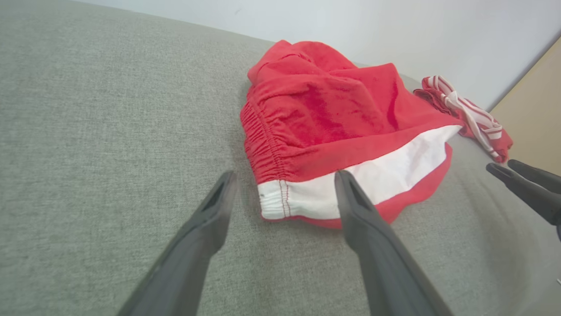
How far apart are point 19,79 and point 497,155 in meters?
0.566

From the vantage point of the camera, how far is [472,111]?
1.337 feet

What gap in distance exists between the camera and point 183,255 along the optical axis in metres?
0.067

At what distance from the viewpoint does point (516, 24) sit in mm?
834

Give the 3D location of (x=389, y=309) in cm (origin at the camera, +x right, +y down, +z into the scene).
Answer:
(2.8, 3.9, 5.9)

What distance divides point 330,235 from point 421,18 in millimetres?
799

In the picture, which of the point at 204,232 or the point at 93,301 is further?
the point at 93,301

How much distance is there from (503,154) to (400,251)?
1.430 feet

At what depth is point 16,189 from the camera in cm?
11.9

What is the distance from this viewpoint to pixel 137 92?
0.194 m

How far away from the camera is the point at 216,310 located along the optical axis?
122mm

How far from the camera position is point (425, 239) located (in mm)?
208

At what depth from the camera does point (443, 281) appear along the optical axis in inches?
7.39

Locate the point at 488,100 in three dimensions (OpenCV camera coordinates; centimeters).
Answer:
(97.4, -27.0, 111.0)

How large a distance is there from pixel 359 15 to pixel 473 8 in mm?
408

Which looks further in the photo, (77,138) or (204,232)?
(77,138)

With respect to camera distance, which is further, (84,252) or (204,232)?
(84,252)

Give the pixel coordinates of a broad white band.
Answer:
(390, 170)
